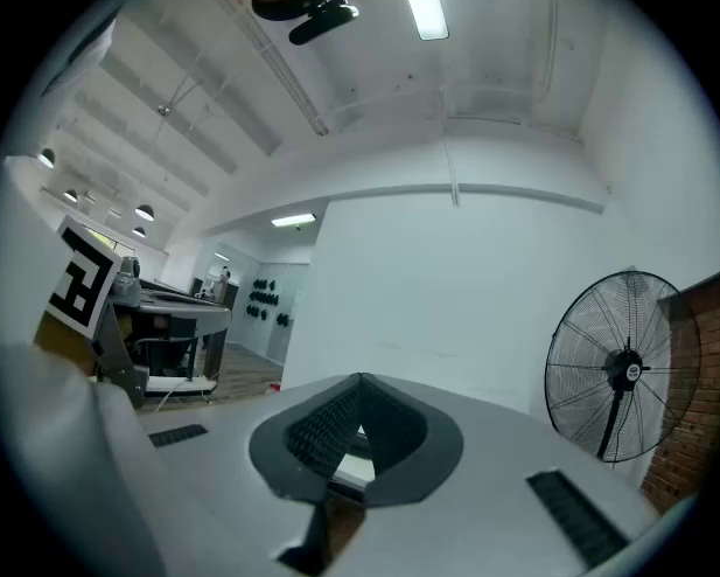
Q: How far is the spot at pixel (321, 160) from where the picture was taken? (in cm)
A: Looks like 185.1 centimetres.
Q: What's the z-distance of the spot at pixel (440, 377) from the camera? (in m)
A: Its depth is about 0.803 metres.
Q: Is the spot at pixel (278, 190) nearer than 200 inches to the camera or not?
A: Yes.
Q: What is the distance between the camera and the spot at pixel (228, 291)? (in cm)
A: That's 187.1 centimetres.
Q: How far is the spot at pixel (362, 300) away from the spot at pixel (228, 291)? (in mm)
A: Close to 1795 millimetres.
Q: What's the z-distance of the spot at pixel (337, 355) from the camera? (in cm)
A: Its depth is about 105.4 centimetres.
